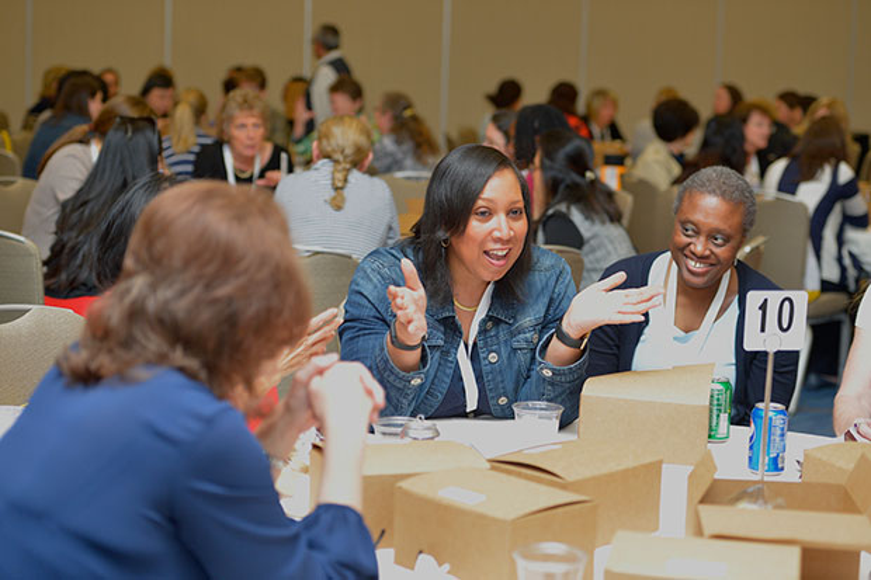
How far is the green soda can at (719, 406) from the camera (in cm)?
225.6
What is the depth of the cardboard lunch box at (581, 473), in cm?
172.9
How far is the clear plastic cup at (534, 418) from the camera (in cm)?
223.2
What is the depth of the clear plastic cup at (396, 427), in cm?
207.8
